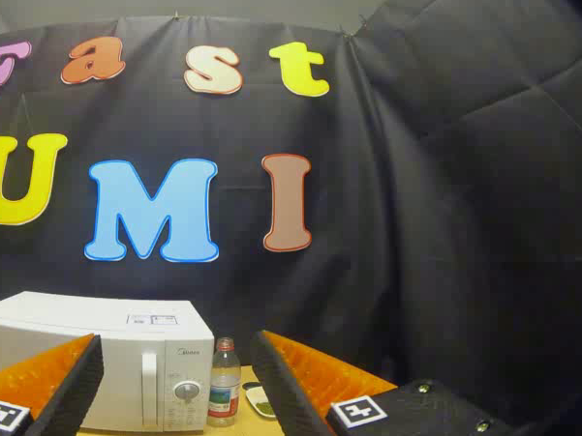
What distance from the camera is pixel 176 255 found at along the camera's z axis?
29.18 inches

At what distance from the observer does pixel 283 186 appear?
2.860 ft

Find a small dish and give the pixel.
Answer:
(261, 400)

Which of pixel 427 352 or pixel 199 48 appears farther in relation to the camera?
pixel 199 48

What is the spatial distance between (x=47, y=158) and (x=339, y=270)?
0.895 meters

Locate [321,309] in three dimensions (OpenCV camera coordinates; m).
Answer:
(0.100, 0.288, 0.856)

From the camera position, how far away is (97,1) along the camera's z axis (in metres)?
1.503

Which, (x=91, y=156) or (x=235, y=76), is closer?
(x=91, y=156)

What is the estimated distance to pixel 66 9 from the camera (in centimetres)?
146.0

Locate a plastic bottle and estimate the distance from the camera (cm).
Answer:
(224, 386), 44.1 cm

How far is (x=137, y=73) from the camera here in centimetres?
81.0

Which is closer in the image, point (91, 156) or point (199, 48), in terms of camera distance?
point (91, 156)

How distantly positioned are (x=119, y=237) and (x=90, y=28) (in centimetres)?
93.0

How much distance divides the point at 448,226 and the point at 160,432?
77.4cm

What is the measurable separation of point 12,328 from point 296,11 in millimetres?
2576

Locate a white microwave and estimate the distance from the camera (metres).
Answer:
[124,355], 0.351 metres

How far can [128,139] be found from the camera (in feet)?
2.492

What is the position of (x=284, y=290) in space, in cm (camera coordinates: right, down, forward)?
(-1.1, 22.0, 83.5)

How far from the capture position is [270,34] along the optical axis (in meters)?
1.003

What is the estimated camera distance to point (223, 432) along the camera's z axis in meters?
0.422
